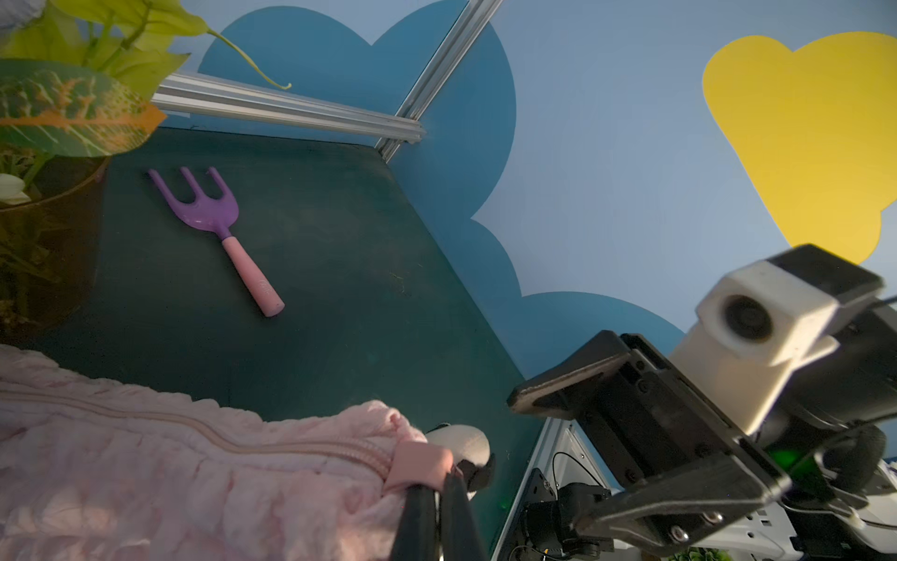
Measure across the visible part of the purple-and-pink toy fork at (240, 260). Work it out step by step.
Real span ~ 20.1 cm
Opposite edges: (180, 168), (276, 314)
Apparent span = sqrt((276 - 180)**2 + (314 - 168)**2) = 175 px
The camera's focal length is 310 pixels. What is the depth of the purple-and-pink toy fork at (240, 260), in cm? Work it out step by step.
Depth = focal length * real span / apparent span = 310 * 20.1 / 175 = 35.6 cm
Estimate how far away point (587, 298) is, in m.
0.66
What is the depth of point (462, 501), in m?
0.07
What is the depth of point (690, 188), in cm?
52.2
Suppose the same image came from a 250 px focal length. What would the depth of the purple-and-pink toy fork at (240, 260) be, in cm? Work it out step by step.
Depth = focal length * real span / apparent span = 250 * 20.1 / 175 = 28.7 cm
